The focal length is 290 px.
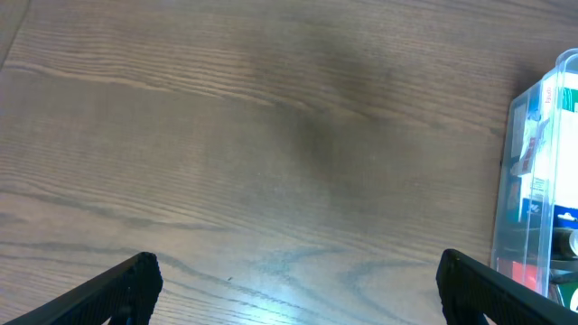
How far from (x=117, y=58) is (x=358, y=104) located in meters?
0.381

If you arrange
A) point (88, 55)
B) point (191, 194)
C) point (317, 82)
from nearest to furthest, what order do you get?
point (191, 194)
point (317, 82)
point (88, 55)

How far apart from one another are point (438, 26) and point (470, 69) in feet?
0.266

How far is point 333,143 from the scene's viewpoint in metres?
0.409

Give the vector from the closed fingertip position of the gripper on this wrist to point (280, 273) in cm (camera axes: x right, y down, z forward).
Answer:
(-1.3, 10.8, 28.1)

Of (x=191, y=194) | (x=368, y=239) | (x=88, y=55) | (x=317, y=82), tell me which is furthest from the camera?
(x=88, y=55)

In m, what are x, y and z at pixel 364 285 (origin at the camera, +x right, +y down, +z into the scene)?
(0.092, 0.155, 0.367)

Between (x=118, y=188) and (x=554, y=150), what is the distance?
1.770 ft

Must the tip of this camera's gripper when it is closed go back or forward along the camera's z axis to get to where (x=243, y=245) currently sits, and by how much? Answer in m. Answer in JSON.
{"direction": "forward", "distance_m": 0.291}

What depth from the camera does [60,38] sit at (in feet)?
1.554

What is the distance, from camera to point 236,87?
43.7 cm

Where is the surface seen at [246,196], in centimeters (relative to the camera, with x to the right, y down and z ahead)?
(-6.1, 4.6, 40.0)

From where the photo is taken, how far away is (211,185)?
0.406 meters

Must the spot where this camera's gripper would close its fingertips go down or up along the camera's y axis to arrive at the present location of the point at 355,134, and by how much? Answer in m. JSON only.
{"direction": "up", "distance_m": 0.074}

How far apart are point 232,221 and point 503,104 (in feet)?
1.345

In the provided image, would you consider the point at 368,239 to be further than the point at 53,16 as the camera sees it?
No

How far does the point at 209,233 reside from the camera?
1.285 ft

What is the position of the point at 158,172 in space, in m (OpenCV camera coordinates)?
(-0.188, 0.015, 0.414)

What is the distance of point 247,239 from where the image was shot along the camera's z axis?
38.7 centimetres

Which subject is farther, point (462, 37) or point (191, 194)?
point (462, 37)

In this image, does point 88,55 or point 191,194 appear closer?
point 191,194

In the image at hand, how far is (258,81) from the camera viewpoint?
436mm

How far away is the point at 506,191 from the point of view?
363mm

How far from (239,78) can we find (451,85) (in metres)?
0.307

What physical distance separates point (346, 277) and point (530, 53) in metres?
0.415

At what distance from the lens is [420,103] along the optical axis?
1.361ft

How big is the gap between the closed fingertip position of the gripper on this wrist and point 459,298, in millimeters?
51
